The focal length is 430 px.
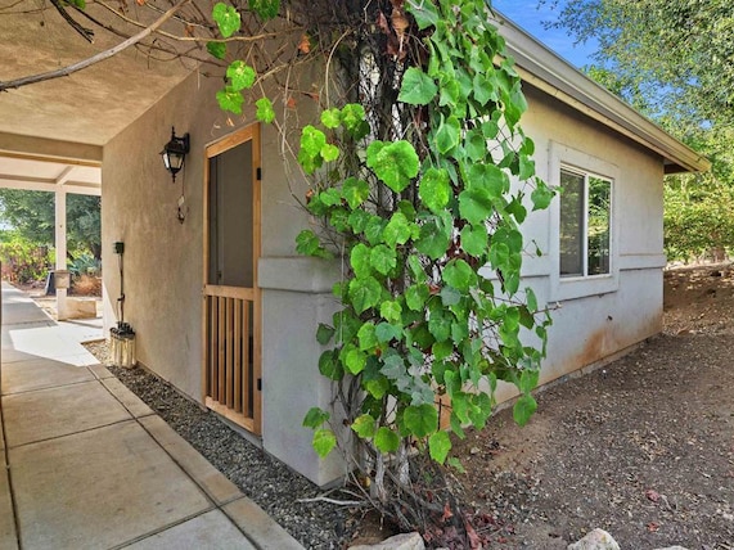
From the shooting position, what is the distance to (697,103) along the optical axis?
310 inches

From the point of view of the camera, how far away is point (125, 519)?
6.98 feet

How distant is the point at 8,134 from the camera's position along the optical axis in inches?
208

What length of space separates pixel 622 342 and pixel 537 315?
2278mm

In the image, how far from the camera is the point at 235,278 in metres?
3.26

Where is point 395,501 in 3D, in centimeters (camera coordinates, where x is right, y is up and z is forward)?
(13, -107, 203)

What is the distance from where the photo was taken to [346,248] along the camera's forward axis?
7.17 ft

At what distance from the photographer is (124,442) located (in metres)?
2.96

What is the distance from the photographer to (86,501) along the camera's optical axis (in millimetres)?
2276

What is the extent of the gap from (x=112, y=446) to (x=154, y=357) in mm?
1630

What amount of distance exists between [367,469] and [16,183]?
31.1ft

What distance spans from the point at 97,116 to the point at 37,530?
4.11m

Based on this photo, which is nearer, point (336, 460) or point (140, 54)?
point (336, 460)

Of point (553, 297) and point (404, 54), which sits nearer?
point (404, 54)

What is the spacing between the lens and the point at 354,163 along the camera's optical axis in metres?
2.10

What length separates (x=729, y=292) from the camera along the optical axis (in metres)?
7.56

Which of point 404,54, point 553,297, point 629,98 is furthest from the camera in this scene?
point 629,98

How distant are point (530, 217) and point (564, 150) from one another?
912 mm

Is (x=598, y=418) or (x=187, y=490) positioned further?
(x=598, y=418)

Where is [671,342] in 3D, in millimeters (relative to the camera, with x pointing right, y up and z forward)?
(4163, -920, 5870)

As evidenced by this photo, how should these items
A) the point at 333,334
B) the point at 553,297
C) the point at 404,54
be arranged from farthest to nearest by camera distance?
the point at 553,297
the point at 333,334
the point at 404,54

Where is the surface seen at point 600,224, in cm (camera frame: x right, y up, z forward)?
(265, 58, 488)

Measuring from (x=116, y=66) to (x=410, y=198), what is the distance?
2.88 meters
